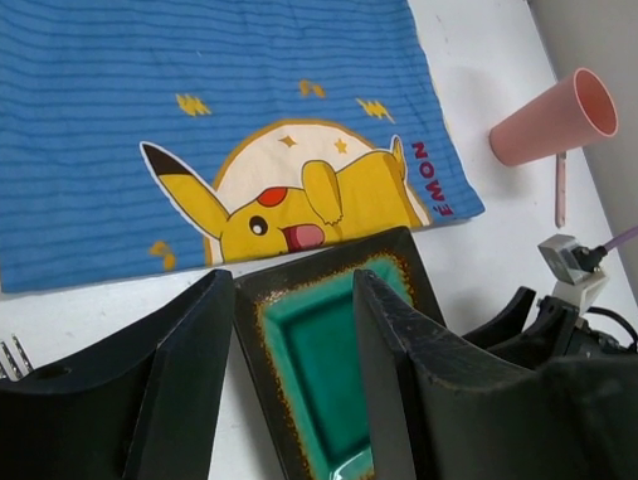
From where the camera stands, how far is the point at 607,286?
2.393 ft

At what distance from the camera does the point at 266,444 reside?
0.375 meters

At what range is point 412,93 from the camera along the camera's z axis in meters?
0.572

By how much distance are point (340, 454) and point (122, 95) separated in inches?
13.02

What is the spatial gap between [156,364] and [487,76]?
0.714 metres

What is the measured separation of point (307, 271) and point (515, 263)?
31.7 centimetres

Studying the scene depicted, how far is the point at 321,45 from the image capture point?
0.508 meters

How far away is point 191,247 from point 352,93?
252mm

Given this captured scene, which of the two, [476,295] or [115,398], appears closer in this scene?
[115,398]

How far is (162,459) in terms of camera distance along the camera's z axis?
82 millimetres

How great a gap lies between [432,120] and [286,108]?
203 millimetres

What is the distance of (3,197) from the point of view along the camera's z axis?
308mm

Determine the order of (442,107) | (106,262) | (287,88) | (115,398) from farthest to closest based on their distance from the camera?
1. (442,107)
2. (287,88)
3. (106,262)
4. (115,398)

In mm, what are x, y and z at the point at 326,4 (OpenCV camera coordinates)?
(8, -256, 526)

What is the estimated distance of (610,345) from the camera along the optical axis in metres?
0.440

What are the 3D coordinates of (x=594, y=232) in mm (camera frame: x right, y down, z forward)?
(418, -12, 749)

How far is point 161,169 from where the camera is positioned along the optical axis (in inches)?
14.94

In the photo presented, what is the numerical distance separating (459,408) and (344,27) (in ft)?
1.799

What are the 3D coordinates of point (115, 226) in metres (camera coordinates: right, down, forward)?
(-0.145, -0.010, 0.347)

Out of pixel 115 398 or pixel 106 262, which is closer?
pixel 115 398

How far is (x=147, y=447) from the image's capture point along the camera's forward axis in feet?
0.243

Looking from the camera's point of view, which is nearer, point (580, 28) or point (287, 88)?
point (287, 88)

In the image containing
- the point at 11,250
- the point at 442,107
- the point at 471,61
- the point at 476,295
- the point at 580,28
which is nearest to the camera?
the point at 11,250
